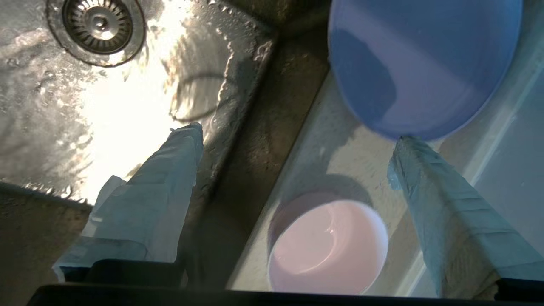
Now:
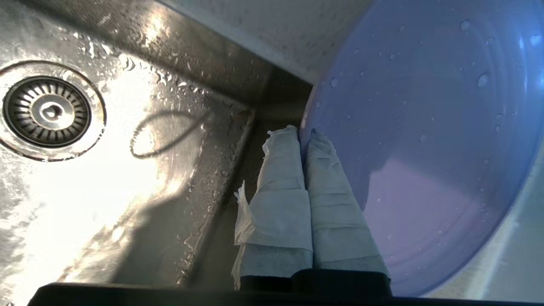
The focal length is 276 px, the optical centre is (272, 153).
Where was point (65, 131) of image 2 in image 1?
[111, 41]
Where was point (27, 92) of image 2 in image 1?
[81, 2]
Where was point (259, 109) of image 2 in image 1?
[282, 30]
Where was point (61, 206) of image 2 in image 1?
[108, 108]
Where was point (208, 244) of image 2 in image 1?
[231, 157]
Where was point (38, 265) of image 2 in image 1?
[91, 157]
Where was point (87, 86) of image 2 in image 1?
[129, 0]
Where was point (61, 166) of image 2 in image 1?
[108, 72]
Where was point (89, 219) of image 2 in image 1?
[130, 123]
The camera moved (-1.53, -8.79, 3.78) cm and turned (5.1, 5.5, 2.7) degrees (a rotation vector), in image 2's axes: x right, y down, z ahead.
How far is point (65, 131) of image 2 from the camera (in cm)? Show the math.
Match in image 1: (111, 41)
Lens distortion: small
With the camera's turn undone = (111, 41) rotated by (-5.1, -5.5, -2.7) degrees = (74, 71)
Shift in y = 71 - 131 = -60 px
Pixels from centre = 71 - 153 = -82 px
Depth = (focal length * move down - pixels from centre * move ahead) / shift = (276 * (-8.79) - (-82) * 3.78) / (-60) = (-2426.04 - (-309.96)) / (-60) = -2116.08 / (-60) = 35.3 cm
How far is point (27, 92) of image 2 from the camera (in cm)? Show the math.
Match in image 1: (81, 2)
Lens distortion: small
With the camera's turn undone = (81, 2) rotated by (-5.1, -5.5, -2.7) degrees = (42, 33)
Shift in y = 33 - 92 = -59 px
Pixels from centre = 33 - 153 = -120 px
Depth = (focal length * move down - pixels from centre * move ahead) / shift = (276 * (-8.79) - (-120) * 3.78) / (-59) = (-2426.04 - (-453.6)) / (-59) = -1972.44 / (-59) = 33.4 cm
